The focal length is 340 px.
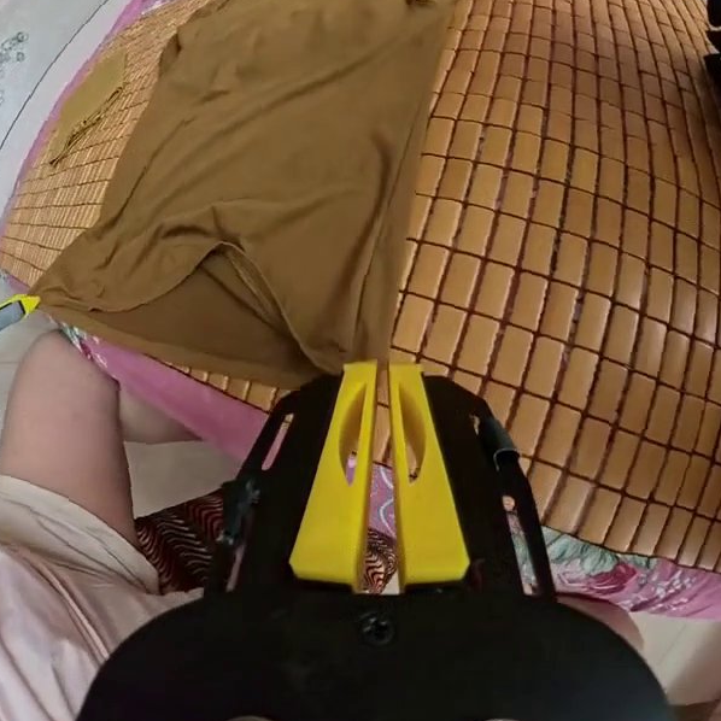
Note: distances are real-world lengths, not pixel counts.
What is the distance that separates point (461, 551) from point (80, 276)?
47.2 centimetres

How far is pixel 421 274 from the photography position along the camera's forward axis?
0.218m

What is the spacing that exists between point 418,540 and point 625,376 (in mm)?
193

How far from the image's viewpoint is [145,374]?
1.095ft

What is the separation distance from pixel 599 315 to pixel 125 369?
46.3 cm

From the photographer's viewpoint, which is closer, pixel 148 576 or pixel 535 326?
pixel 535 326

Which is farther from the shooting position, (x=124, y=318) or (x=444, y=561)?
(x=124, y=318)

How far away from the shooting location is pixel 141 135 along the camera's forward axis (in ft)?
1.114

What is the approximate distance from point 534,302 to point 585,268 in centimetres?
4.4

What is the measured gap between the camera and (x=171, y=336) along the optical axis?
0.290 meters

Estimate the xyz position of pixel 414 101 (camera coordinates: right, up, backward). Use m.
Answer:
(0.041, 0.211, -0.229)

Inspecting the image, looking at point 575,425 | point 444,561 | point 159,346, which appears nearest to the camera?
point 444,561

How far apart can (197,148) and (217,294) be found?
0.173 meters

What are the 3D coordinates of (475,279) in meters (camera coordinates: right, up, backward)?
(0.074, 0.053, -0.207)

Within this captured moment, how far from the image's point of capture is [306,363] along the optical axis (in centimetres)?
24.8

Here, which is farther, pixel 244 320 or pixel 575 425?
pixel 244 320

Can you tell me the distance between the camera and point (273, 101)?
272 millimetres

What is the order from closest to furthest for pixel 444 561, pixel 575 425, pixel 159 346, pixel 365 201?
pixel 444 561 → pixel 575 425 → pixel 365 201 → pixel 159 346

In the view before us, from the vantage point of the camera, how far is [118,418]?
0.403 meters

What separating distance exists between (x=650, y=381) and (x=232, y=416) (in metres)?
0.323

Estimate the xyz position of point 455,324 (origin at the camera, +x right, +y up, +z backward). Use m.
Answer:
(0.060, 0.023, -0.209)

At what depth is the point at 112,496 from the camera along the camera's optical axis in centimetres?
30.8

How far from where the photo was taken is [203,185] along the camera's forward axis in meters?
0.289
